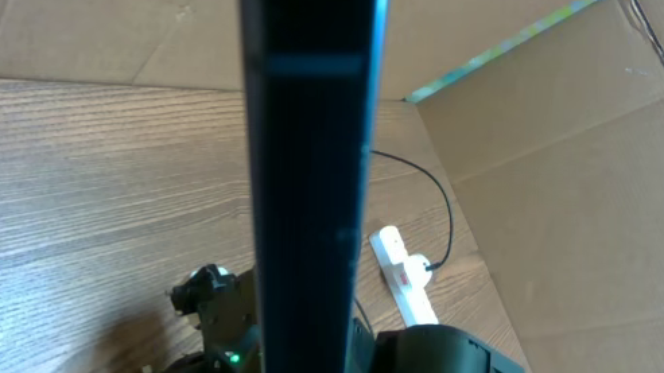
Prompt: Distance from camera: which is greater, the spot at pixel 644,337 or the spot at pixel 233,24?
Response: The spot at pixel 644,337.

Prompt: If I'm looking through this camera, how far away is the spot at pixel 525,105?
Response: 932 mm.

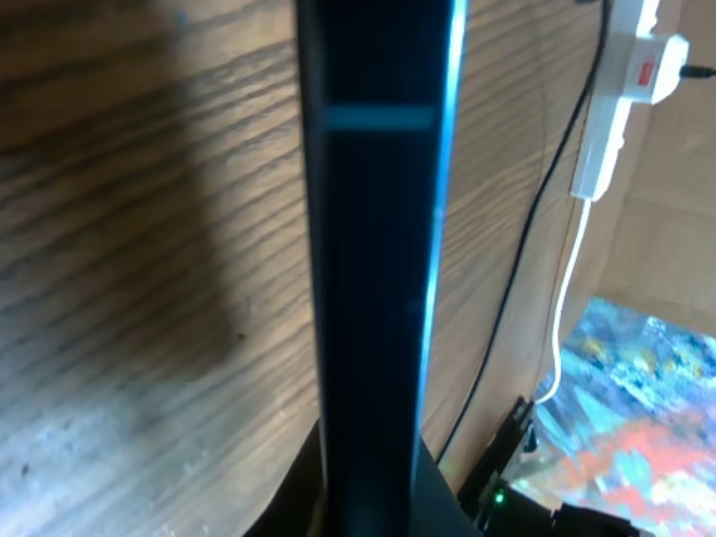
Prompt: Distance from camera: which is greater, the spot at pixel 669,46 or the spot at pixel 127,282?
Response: The spot at pixel 669,46.

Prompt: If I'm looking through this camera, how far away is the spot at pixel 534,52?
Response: 279 mm.

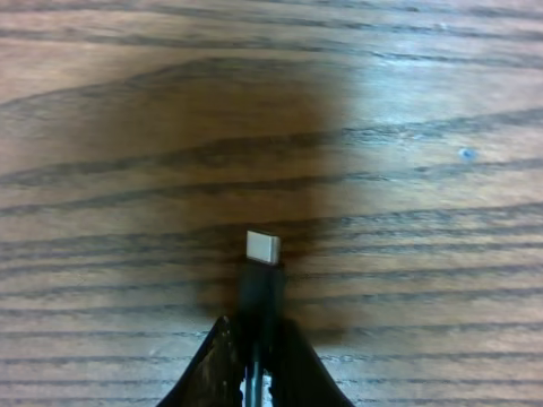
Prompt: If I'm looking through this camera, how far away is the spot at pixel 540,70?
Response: 82 mm.

